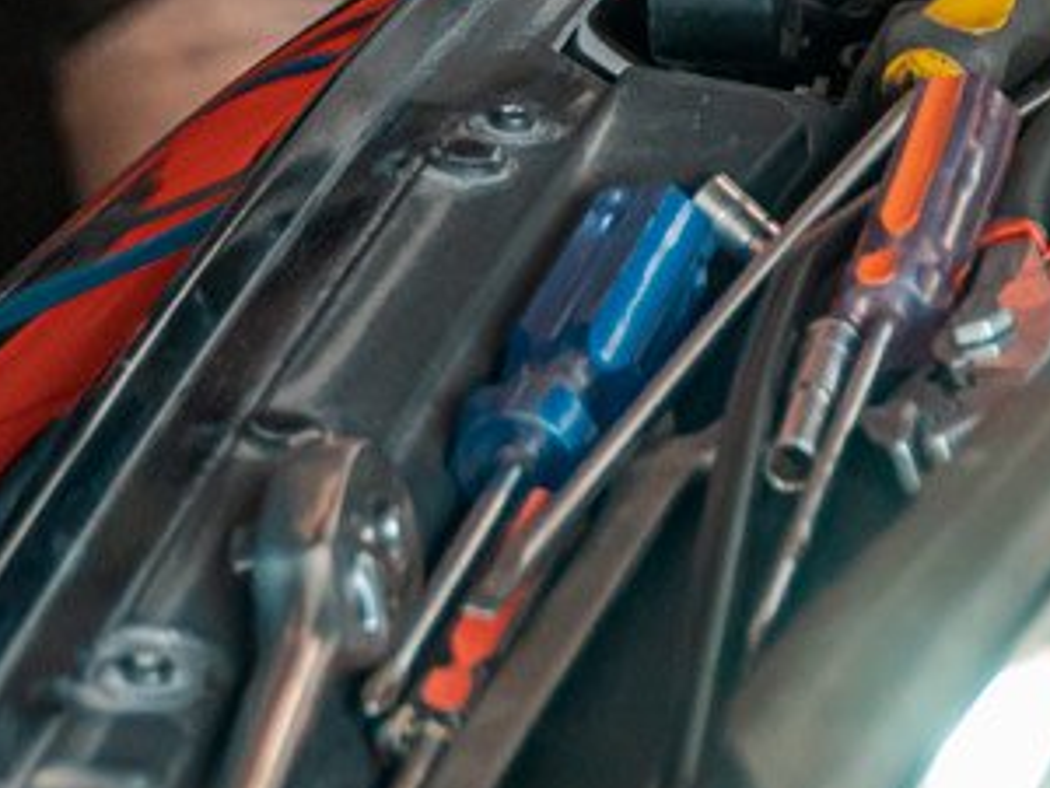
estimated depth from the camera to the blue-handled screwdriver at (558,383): 1031 millimeters
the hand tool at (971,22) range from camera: 1152 millimeters
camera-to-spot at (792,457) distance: 992 millimeters
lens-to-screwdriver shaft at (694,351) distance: 1031 millimeters
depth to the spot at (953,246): 1033 millimeters
